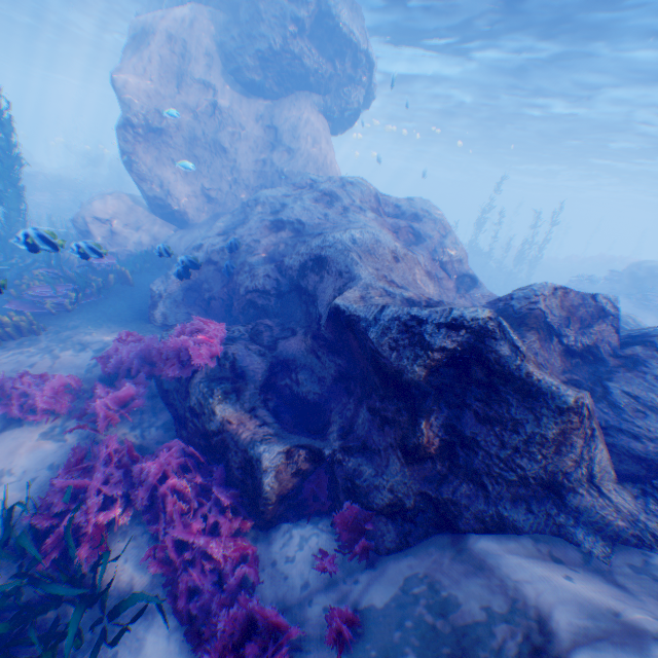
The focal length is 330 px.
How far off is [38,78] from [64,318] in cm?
7001

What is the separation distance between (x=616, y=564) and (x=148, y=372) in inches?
290

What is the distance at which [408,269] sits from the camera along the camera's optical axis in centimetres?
748

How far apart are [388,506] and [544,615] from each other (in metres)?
1.90

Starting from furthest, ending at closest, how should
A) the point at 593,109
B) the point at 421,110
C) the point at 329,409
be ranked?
the point at 421,110 → the point at 593,109 → the point at 329,409

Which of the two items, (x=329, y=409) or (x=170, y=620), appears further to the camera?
(x=329, y=409)

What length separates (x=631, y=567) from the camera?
310 centimetres

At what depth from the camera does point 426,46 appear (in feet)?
55.9

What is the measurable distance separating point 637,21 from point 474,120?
16991mm

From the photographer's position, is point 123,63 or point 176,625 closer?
point 176,625

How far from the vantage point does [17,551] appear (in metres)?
4.21

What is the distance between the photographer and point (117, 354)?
263 inches

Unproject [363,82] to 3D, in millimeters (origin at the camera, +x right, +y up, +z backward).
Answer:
(1592, 11384, -15211)

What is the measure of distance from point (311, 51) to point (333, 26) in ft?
4.00

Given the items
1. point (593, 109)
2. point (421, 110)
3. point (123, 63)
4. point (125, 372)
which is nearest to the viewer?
point (125, 372)

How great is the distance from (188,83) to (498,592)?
17.5 m

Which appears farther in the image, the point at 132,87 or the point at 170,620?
the point at 132,87

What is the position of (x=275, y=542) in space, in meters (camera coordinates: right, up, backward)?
(-0.79, -3.11, -4.80)

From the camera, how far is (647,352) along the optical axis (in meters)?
5.41

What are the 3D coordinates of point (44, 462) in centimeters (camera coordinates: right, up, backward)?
(-448, -210, -519)

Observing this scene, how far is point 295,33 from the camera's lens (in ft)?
42.5

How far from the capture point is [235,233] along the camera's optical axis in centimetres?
1033

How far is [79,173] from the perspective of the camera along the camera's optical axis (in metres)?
31.0
